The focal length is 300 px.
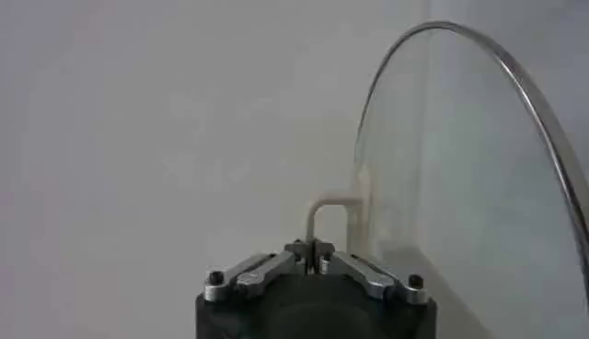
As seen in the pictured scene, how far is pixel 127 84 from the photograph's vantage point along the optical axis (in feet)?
1.756

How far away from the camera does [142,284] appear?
0.594 meters

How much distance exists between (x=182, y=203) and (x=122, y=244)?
0.148 meters

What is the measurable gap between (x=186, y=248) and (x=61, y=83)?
14.62 inches

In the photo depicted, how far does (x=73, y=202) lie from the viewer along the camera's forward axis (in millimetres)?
571

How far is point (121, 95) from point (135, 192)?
0.578ft

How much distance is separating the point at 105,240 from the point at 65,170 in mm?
150

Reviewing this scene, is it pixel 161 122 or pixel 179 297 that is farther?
pixel 179 297

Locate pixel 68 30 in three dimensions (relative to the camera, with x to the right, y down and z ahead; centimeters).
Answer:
(-39.4, -24.8, 52.4)

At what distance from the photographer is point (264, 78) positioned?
0.529 m

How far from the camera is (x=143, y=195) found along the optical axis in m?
0.566

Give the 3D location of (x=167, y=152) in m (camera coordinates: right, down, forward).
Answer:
(-0.234, -0.038, 0.553)

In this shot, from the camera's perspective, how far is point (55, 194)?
1.870ft

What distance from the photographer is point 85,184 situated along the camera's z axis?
0.566 metres

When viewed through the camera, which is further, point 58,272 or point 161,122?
point 58,272

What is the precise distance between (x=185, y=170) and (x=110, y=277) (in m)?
0.267

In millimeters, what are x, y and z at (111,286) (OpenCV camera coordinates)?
(-363, 222, 596)

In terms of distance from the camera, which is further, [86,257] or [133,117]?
[86,257]

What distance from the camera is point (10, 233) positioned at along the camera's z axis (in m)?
0.583

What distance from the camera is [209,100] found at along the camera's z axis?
537 millimetres

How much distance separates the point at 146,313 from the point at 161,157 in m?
0.317
